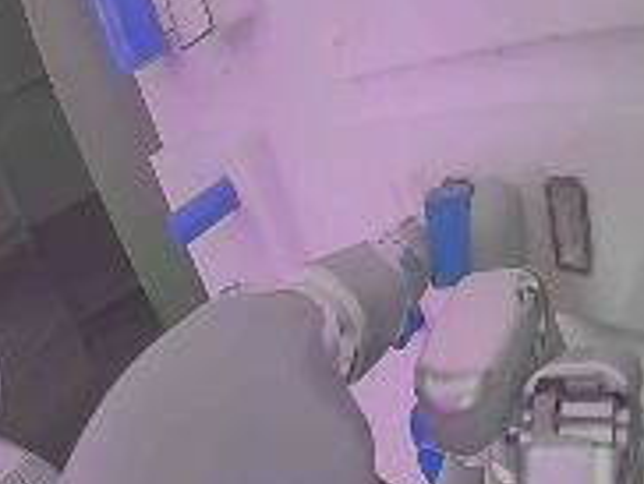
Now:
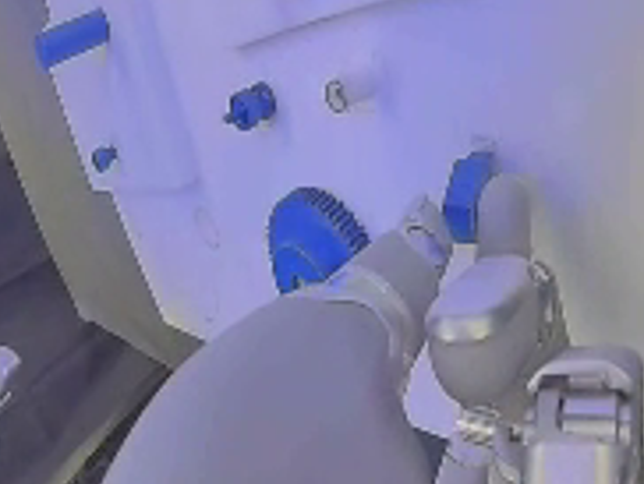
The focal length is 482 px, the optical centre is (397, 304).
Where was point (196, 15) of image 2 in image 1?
[340, 220]
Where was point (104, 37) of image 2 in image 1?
[232, 206]
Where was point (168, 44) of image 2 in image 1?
[305, 225]
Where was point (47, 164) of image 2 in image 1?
[152, 241]
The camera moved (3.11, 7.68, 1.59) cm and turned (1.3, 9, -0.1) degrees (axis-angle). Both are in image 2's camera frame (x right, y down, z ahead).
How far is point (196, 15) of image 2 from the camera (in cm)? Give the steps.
Same point in image 1: (340, 220)
Lens distortion: too large to triangulate
Depth by eye ≈ 18.7 cm
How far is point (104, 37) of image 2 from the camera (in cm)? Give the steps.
Same point in image 1: (232, 206)
Lens distortion: too large to triangulate
Depth by eye ≈ 21.1 cm
